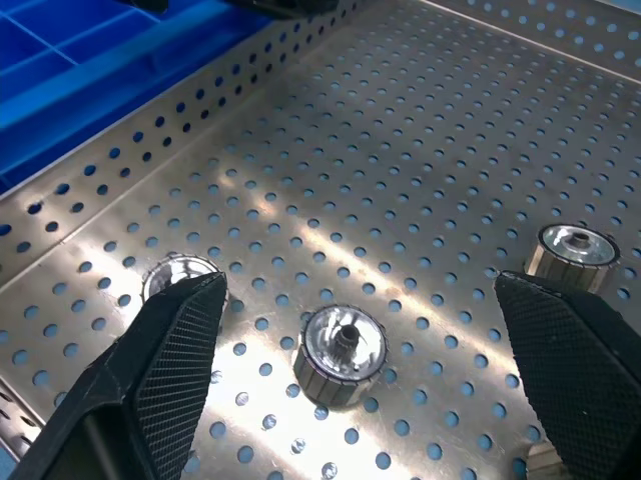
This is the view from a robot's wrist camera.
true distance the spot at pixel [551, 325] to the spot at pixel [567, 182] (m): 0.245
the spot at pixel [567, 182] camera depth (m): 0.278
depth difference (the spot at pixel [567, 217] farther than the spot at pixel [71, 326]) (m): 0.063
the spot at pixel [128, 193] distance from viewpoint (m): 0.245
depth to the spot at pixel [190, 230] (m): 0.234
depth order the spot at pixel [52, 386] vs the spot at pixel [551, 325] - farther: spot at pixel [52, 386]
